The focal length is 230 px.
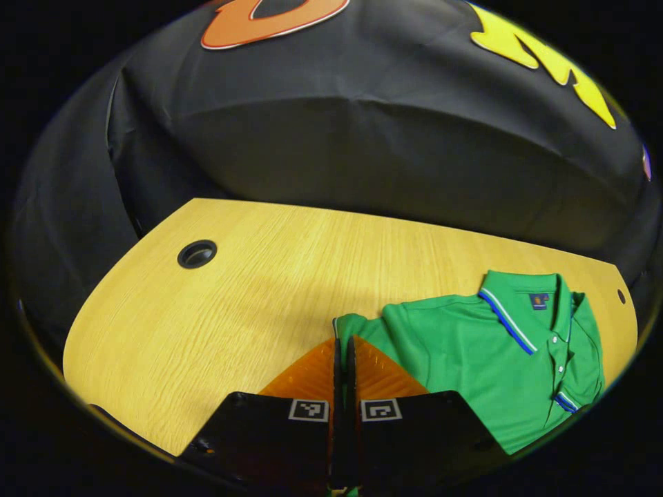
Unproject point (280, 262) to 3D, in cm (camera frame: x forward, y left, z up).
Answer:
(22.0, 5.2, -1.6)

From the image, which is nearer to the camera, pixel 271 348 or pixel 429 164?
pixel 271 348

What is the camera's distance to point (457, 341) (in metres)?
0.147

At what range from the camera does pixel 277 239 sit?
0.249 meters

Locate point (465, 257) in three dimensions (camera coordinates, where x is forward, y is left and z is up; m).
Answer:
(0.228, -0.158, -0.011)

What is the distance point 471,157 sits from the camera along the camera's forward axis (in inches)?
8.21

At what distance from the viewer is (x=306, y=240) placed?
9.74 inches

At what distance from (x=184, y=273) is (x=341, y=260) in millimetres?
175

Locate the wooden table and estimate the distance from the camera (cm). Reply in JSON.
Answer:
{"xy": [237, 297], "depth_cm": 18.3}

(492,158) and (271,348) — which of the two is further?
(492,158)

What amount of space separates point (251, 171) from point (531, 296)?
0.413 meters

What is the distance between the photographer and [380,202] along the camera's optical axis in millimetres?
289

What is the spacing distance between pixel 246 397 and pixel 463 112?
0.323 meters

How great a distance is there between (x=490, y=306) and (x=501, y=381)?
0.088 metres

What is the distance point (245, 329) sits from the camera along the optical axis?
0.520 feet

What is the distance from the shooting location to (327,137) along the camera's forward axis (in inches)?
9.33

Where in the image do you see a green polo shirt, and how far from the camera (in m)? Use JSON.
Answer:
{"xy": [492, 359], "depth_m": 0.127}

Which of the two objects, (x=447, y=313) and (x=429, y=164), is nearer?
(x=447, y=313)

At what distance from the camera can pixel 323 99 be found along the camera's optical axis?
0.202 meters
